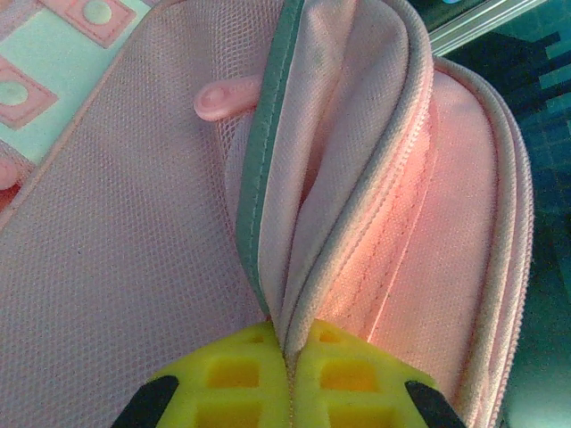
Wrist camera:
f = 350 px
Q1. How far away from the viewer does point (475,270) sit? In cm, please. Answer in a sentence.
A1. The z-distance from the camera to point (475,270) is 9.5 cm.

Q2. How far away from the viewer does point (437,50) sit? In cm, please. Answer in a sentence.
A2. The z-distance from the camera to point (437,50) is 67.0 cm.

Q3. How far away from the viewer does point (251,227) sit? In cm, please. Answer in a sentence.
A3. The z-distance from the camera to point (251,227) is 8.4 cm.

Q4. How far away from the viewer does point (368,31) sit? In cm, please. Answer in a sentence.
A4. The z-distance from the camera to point (368,31) is 9.0 cm.

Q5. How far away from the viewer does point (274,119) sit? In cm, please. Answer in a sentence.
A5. The z-distance from the camera to point (274,119) is 8.8 cm.

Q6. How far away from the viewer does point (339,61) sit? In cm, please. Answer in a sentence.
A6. The z-distance from the camera to point (339,61) is 9.3 cm.

